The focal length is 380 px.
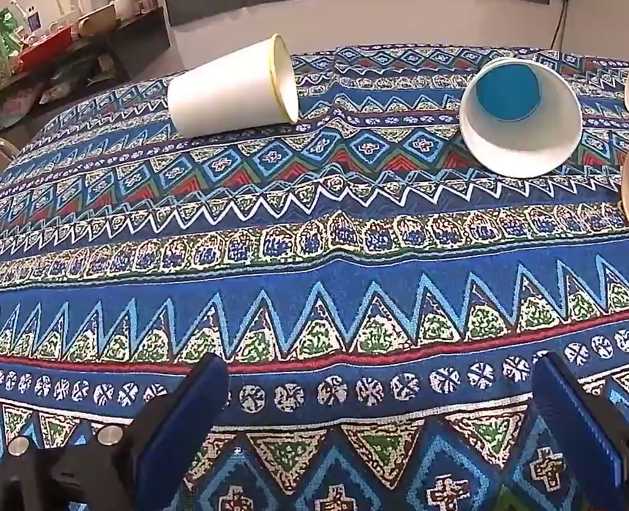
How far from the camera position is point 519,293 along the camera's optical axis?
5.87 inches

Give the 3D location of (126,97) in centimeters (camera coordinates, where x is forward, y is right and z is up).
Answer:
(41.7, -25.2, 19.9)

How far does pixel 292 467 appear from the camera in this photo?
0.115 metres

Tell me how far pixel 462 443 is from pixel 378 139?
20.6cm

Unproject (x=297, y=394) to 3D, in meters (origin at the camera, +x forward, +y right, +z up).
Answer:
(0.134, -0.007, -0.051)

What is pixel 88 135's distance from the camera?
0.361m

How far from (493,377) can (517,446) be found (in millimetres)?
29

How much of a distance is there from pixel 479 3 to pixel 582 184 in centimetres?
99.9

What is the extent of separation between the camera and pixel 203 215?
0.218 m

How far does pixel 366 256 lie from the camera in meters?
0.177

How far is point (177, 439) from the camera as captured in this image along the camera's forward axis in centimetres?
8.0

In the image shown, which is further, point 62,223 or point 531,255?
point 62,223

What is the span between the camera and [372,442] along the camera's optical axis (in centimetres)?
11.7

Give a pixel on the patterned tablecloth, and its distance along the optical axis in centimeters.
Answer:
(318, 293), 16.5 centimeters

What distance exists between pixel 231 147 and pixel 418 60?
25.2cm

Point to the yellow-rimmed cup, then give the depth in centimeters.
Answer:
(233, 91), 24.5 centimeters

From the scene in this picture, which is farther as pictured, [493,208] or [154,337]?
[493,208]

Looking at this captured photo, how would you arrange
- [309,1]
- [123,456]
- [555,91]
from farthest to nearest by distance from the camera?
[309,1] → [555,91] → [123,456]

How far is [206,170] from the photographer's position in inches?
9.98
